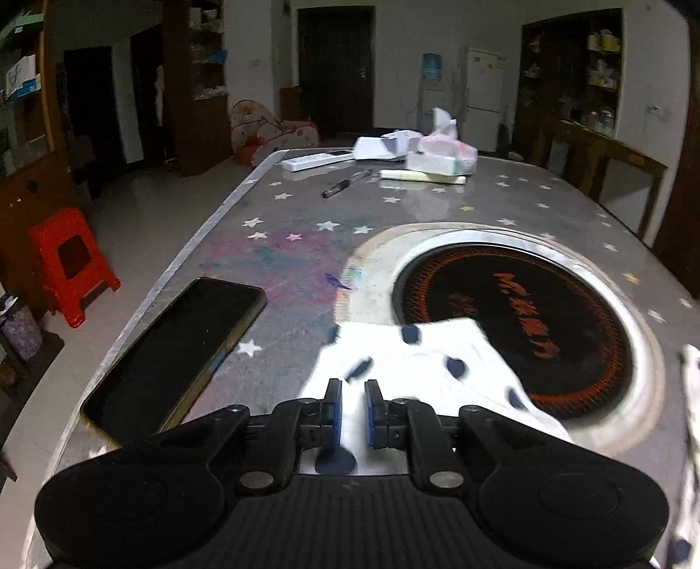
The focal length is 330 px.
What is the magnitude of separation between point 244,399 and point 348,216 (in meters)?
0.267

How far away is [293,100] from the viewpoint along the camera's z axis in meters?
3.444

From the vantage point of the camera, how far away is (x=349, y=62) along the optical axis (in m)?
3.514

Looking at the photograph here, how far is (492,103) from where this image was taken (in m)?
3.280

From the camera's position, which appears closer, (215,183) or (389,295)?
(389,295)

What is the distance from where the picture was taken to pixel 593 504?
0.041 meters

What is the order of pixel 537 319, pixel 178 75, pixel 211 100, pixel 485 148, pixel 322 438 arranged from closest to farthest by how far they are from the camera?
pixel 322 438
pixel 537 319
pixel 178 75
pixel 211 100
pixel 485 148

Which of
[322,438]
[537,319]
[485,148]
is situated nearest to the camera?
[322,438]

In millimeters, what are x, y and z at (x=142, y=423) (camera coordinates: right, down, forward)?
(-126, 69, 157)

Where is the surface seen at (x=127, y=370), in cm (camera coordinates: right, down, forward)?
(-15.9, 4.4, 18.7)

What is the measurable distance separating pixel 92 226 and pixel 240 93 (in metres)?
2.263

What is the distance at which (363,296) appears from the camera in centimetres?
26.6

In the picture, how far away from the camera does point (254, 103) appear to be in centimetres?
313.4

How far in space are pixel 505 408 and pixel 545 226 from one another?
332mm

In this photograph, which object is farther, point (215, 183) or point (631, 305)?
point (215, 183)

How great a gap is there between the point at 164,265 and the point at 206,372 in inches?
66.71

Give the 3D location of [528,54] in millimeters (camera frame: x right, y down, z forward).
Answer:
(2397, -3452, 2900)

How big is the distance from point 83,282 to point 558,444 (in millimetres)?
1785

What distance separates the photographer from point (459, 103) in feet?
11.593

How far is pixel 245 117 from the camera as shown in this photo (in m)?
3.210

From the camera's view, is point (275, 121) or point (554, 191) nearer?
point (554, 191)

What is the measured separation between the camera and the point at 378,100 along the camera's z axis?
3820 mm

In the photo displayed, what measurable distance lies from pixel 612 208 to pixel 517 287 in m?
2.836
